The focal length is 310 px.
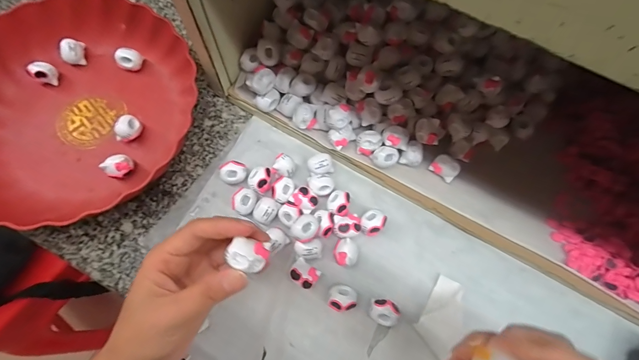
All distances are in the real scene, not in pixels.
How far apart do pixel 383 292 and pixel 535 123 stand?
23.4 centimetres

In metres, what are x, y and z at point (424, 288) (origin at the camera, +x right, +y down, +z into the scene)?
(0.098, 0.101, 0.291)

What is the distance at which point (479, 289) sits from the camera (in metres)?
0.29

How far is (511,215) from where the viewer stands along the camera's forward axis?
0.31m

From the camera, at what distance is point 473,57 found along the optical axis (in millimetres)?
327

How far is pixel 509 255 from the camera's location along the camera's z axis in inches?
11.84

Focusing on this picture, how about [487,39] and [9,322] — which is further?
[9,322]

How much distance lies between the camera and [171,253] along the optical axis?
20.0cm

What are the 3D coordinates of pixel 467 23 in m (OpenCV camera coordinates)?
(0.138, -0.146, 0.291)

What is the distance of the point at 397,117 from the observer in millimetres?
302

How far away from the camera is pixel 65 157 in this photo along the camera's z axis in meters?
0.32

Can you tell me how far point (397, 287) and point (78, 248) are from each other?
303 mm

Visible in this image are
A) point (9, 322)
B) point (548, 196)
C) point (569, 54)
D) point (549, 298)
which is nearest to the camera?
point (569, 54)

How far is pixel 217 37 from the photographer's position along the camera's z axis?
272 mm

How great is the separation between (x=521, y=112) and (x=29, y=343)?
0.85m

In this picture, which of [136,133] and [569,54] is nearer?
[569,54]

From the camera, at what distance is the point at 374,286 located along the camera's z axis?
292 millimetres

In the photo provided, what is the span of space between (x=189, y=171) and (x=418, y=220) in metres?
0.24

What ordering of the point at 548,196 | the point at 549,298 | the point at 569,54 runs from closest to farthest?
the point at 569,54, the point at 549,298, the point at 548,196

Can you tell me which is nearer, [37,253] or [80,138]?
[80,138]

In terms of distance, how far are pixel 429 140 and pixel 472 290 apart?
146mm

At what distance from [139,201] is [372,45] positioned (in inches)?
10.80

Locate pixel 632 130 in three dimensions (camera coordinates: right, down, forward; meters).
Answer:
(0.306, -0.048, 0.306)
